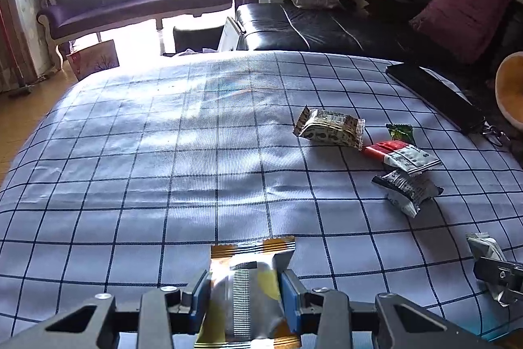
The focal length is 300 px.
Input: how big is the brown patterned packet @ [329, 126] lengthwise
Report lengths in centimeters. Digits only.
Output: 7.1
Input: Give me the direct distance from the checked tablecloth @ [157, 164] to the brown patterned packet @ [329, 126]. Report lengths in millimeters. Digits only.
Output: 170
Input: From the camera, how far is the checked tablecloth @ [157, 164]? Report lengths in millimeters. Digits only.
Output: 278
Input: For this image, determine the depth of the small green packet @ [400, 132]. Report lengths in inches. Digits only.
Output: 11.3
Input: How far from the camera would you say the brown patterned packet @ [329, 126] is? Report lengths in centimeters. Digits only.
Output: 28.5
